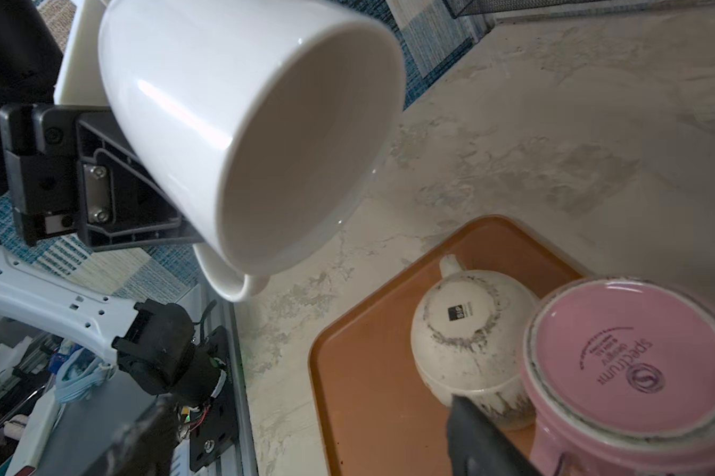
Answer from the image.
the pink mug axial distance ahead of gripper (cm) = 4.4
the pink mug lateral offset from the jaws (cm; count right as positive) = 14.3
